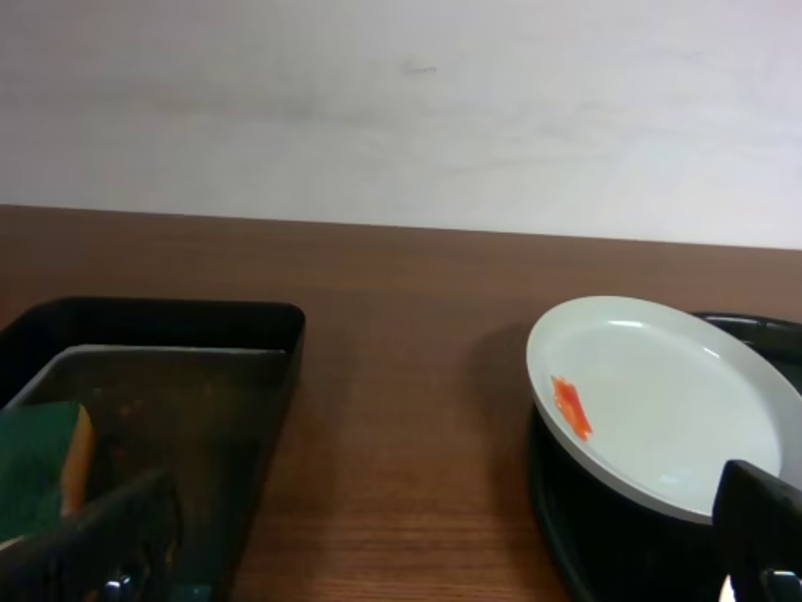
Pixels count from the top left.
If a printed copy of the photo were rotated by 180 degrees once, where would the round white shallow plate seen at (x=690, y=407) be, right or left?
Answer:
Left
Which side of the frame, left or right, holds the round white shallow plate seen at (x=690, y=407)?
Answer:
Right
